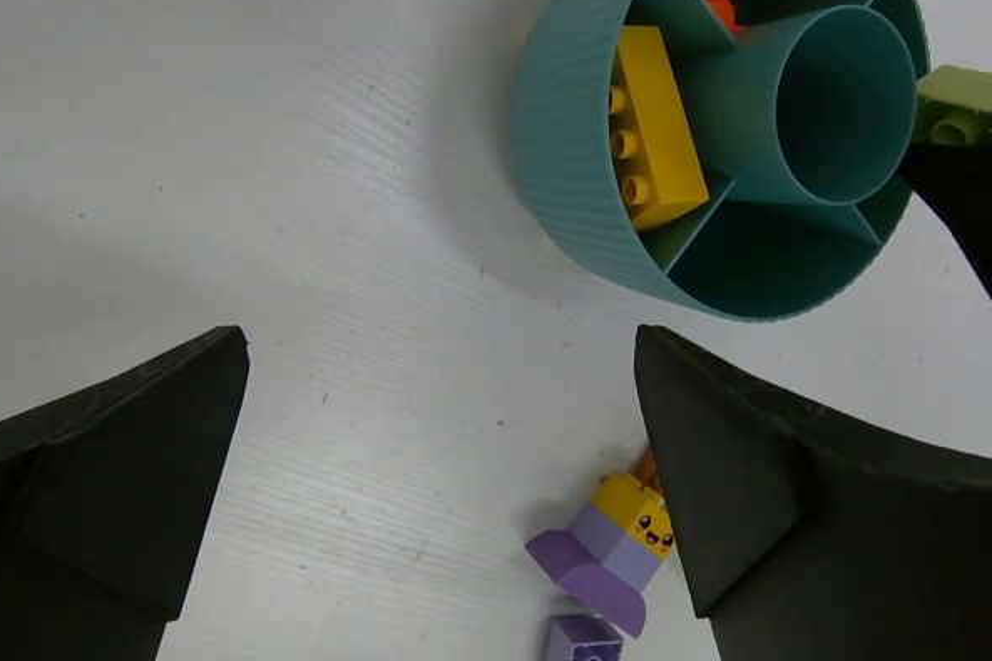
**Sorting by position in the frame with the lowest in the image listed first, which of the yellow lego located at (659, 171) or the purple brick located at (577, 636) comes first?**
the purple brick

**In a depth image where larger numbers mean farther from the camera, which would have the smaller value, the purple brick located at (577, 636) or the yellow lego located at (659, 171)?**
the yellow lego

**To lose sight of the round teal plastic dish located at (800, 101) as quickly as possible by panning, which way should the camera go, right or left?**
left

